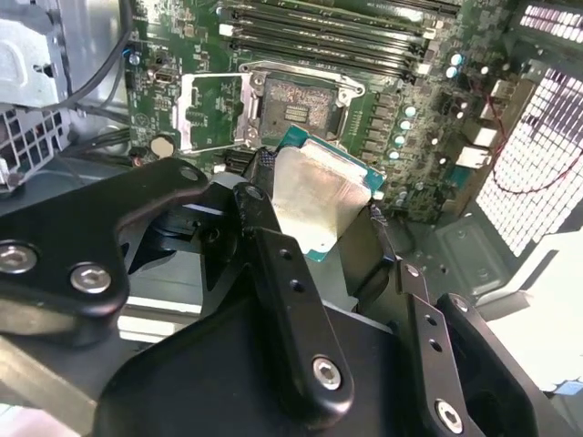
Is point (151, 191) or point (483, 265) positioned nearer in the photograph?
point (151, 191)

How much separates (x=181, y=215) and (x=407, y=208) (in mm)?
301

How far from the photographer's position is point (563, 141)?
22.4 centimetres

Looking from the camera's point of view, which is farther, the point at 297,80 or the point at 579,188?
the point at 297,80

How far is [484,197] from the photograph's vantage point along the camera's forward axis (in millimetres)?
299

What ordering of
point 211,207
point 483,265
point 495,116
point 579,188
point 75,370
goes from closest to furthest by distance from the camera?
point 75,370, point 211,207, point 579,188, point 483,265, point 495,116

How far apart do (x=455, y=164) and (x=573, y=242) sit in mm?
136

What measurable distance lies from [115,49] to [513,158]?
301mm

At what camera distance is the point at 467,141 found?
0.295 meters

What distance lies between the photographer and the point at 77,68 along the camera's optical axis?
0.990 ft

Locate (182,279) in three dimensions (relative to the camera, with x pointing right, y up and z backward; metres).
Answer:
(-0.075, -0.044, -0.253)

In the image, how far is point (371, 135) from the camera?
310 millimetres

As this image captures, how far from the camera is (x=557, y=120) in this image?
23.2cm

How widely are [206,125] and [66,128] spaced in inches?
5.24

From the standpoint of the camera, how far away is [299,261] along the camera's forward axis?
86 mm

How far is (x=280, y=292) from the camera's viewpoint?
0.073 metres

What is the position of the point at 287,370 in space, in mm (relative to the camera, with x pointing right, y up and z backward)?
(0, -26, -61)
